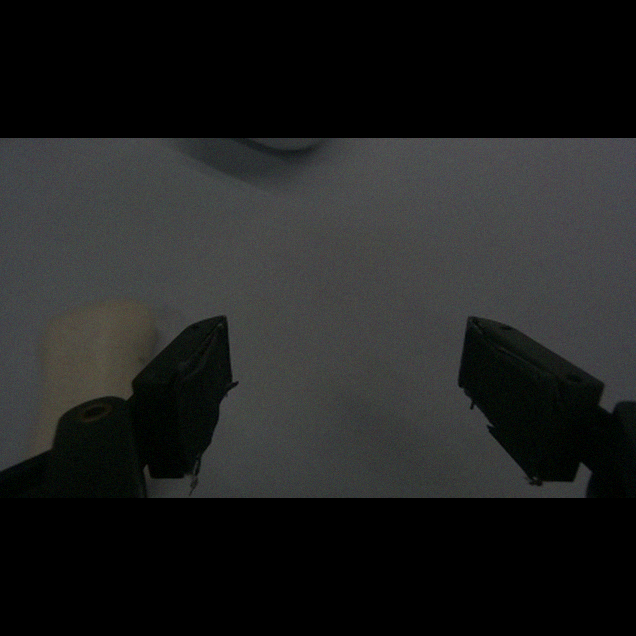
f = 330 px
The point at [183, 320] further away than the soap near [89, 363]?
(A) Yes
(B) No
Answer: (A)
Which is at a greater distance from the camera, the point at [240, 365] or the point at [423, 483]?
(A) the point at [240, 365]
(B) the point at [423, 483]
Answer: (A)
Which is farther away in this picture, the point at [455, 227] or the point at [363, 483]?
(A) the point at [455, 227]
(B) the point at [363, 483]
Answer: (A)
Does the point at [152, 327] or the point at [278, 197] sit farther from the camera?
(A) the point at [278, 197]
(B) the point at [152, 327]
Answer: (A)
